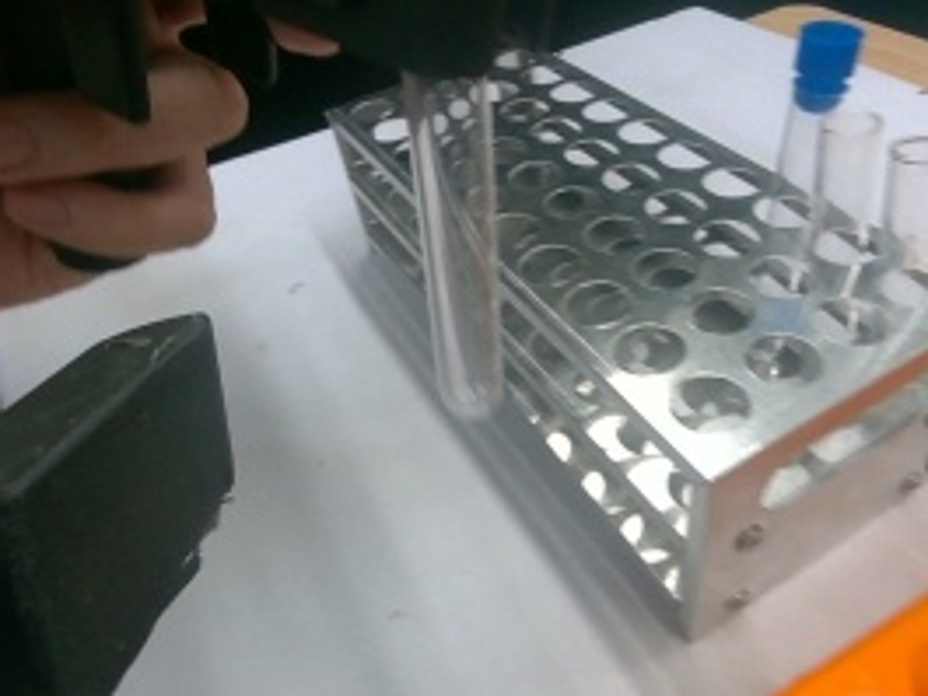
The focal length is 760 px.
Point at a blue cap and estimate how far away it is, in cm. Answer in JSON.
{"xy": [828, 61], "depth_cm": 19.5}
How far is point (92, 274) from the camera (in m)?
0.199
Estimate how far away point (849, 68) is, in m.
0.196
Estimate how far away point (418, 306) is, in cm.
33.5
